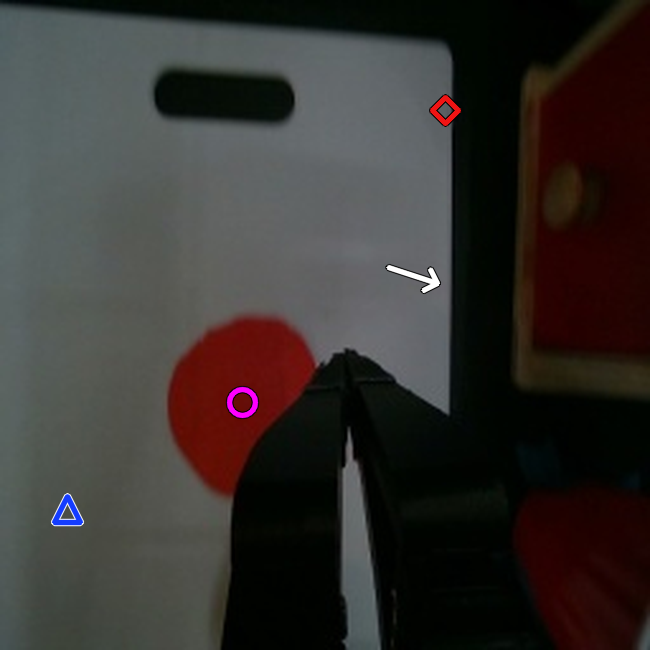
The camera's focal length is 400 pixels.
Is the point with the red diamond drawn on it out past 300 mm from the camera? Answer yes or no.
No.
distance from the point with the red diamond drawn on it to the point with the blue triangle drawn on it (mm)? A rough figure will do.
Estimated: 281 mm.
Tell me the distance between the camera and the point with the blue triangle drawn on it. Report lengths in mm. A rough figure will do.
Estimated at 221 mm.
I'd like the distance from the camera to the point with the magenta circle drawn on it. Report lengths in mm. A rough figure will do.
Looks like 229 mm.
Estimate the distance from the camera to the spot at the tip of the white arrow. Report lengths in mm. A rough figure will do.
Maybe 239 mm.
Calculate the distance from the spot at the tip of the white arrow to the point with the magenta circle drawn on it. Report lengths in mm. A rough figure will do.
Roughly 127 mm.
